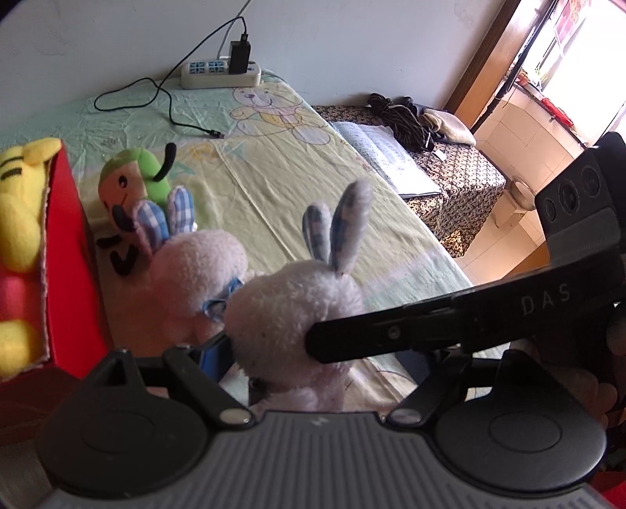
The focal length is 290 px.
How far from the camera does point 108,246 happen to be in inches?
9.69

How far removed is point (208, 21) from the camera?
42.3 centimetres

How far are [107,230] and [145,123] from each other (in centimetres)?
23.6

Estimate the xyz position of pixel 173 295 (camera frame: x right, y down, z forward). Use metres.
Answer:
(-0.107, 0.026, 0.189)

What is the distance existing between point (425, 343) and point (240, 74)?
1.968 ft

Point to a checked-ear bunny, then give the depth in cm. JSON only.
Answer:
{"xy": [297, 313], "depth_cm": 11.8}

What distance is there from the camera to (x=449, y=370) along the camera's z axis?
81 mm

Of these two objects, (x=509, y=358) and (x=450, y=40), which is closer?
(x=509, y=358)

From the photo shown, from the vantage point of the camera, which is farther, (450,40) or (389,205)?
(450,40)

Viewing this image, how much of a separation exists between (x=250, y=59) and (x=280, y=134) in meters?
0.325

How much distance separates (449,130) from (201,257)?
1.092 m

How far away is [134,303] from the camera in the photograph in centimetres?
22.9

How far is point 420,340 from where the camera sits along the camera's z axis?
97mm

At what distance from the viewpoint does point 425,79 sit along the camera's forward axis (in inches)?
37.17

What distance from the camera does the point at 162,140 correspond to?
364 millimetres

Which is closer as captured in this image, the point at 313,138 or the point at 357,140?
the point at 313,138

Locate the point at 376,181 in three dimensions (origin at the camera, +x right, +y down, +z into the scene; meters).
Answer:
(0.086, -0.125, 0.446)

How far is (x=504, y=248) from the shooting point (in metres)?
1.897
